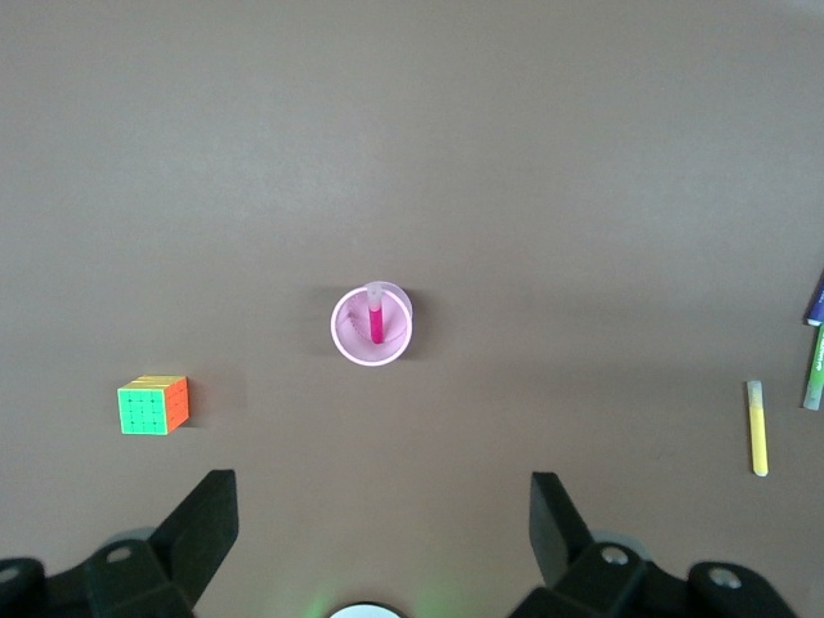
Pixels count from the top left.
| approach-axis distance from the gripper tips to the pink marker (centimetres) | 41.0 |
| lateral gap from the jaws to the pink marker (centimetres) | 3.8 left |
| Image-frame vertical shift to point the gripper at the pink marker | up |
